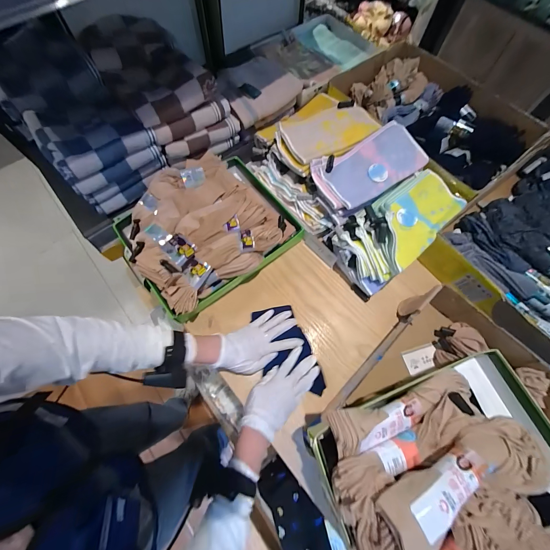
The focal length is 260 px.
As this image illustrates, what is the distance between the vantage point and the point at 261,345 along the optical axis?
20.75 inches

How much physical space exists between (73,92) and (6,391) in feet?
1.94

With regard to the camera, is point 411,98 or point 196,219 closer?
point 196,219

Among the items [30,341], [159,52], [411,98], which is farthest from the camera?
[411,98]

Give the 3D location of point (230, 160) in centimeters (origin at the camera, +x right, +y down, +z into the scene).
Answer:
(-11.7, -30.1, 68.3)

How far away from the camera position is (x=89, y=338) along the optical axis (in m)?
0.35

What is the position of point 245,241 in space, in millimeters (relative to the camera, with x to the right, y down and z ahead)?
(-60, -68, 526)

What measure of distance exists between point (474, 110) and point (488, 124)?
6.1cm

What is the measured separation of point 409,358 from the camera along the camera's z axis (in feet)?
1.81

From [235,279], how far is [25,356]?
0.34m

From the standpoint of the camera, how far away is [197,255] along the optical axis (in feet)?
1.74

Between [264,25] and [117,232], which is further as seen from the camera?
[264,25]

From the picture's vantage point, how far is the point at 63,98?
1.828ft

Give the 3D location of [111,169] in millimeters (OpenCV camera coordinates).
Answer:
(-352, -227, 560)

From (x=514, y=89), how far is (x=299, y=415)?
7.860 ft

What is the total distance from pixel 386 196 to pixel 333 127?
0.741ft

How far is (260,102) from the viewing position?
689 millimetres

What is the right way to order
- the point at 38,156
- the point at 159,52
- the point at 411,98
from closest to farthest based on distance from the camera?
the point at 159,52 → the point at 38,156 → the point at 411,98

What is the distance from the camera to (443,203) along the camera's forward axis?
1.927 ft

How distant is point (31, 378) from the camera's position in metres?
0.30

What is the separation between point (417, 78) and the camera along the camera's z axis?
832mm

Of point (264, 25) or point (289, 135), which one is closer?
point (289, 135)

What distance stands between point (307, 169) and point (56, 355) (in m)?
0.56
